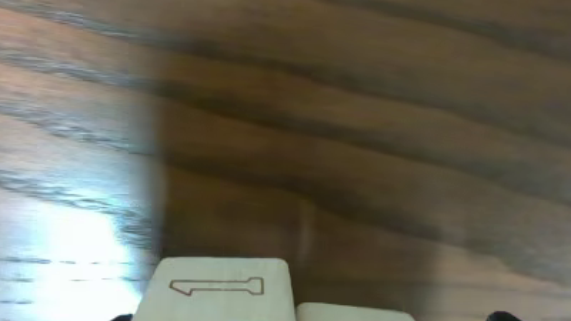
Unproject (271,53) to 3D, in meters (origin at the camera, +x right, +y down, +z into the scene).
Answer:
(-0.003, -0.022, 0.098)

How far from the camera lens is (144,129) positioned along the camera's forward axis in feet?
0.326

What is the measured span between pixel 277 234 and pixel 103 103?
1.84 inches

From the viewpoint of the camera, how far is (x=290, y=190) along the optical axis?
104mm

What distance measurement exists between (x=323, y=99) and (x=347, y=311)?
0.048m

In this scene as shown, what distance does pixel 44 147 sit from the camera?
9.9 centimetres

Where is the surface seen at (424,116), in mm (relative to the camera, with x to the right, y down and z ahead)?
(31, -10, 102)

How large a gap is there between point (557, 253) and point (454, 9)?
0.215 feet

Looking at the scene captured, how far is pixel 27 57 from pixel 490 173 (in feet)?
0.336

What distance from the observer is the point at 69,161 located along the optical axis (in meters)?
0.100

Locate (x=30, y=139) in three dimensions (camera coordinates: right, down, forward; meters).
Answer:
(-0.053, -0.004, 0.099)

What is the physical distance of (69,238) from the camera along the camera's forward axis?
10.4 centimetres

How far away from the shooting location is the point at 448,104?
0.102 metres

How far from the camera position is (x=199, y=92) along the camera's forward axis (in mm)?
98

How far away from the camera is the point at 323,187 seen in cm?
10.4

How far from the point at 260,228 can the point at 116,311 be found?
0.128ft

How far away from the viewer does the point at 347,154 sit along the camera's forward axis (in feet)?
0.339
